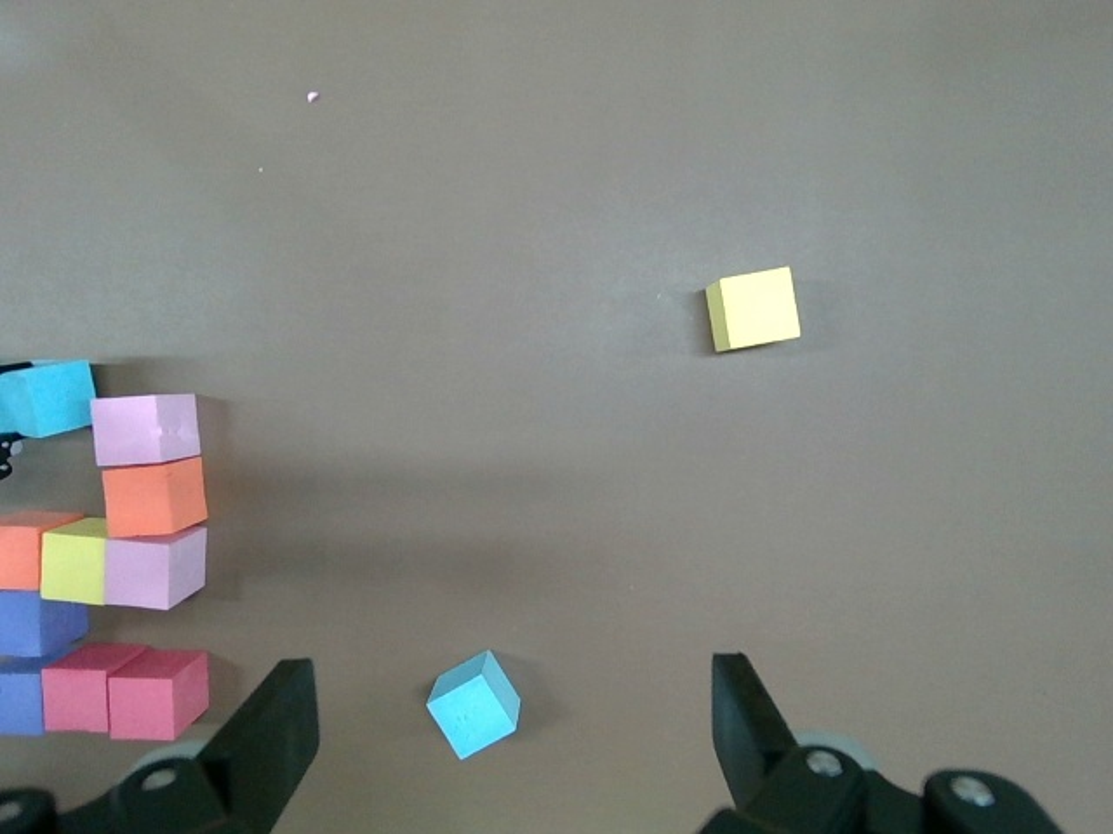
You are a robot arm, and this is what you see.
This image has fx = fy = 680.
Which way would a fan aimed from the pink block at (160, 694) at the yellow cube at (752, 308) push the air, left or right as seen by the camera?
right
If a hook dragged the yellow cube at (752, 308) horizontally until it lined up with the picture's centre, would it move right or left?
left
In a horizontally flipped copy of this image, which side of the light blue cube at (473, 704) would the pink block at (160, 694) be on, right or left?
right
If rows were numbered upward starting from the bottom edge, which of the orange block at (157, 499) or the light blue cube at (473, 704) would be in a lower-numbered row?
the light blue cube
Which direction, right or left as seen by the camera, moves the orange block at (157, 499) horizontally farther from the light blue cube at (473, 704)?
left
